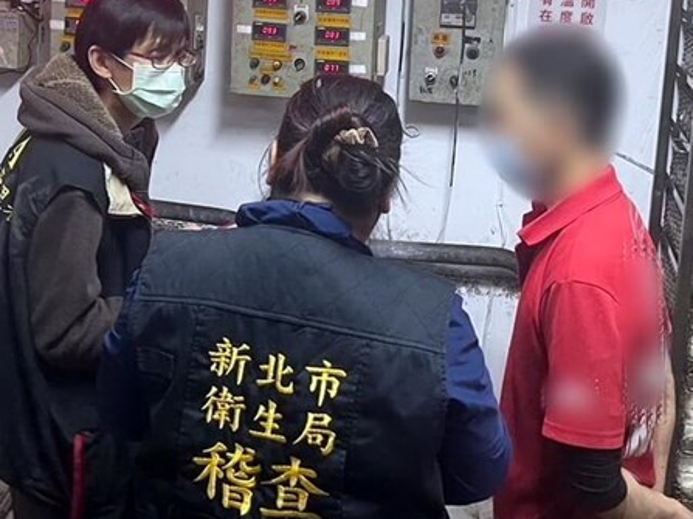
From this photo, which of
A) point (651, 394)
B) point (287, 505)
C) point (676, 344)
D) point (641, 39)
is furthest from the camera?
point (641, 39)

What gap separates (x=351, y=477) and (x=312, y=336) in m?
0.17

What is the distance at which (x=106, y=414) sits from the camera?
4.49 ft

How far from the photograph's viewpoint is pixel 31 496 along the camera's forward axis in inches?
67.6

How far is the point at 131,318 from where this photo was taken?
1.27 metres

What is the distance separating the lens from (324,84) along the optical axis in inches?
52.6

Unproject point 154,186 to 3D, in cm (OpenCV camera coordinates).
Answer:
(-56, -21, 315)

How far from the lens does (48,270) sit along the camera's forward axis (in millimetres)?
1593

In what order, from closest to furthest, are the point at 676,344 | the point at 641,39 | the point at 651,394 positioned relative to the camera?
the point at 651,394 → the point at 676,344 → the point at 641,39

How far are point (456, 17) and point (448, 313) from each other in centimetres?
168

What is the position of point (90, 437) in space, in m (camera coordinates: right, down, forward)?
(-0.39, 0.27, 1.66)

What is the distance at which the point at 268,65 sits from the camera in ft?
9.19

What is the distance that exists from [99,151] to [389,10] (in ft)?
4.75

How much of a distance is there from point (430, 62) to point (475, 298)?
2.27 ft

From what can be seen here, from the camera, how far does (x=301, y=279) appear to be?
1.21 meters

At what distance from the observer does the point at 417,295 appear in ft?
4.04

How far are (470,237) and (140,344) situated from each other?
6.16 ft

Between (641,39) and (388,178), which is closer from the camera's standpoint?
(388,178)

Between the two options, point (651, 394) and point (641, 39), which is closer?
point (651, 394)

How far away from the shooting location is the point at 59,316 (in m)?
1.59

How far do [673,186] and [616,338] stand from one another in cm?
154

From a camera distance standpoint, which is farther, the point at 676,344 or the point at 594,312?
the point at 676,344

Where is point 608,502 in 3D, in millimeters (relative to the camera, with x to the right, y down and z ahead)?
(341, 316, 1424)
